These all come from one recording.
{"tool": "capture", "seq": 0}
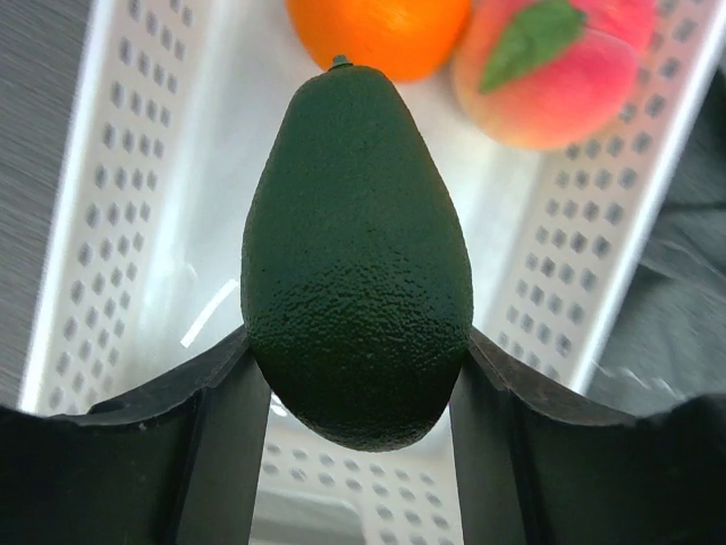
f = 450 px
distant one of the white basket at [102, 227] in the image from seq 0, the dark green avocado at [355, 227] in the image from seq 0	the white basket
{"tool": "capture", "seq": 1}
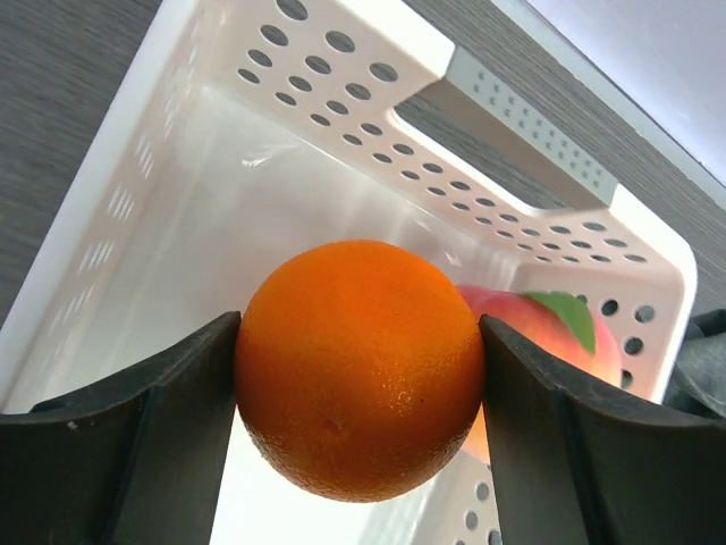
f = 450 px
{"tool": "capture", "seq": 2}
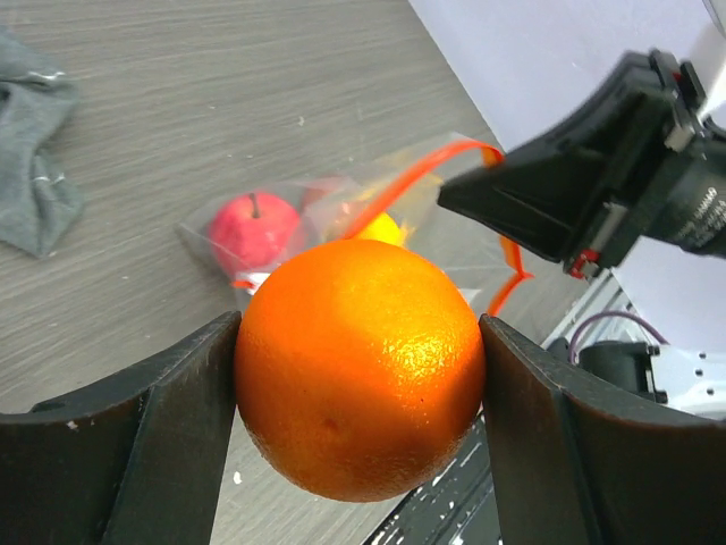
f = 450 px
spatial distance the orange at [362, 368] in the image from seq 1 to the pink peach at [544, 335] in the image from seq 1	8.7 centimetres
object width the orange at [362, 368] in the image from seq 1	6.7 centimetres
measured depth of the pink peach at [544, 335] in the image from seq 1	16.1 centimetres
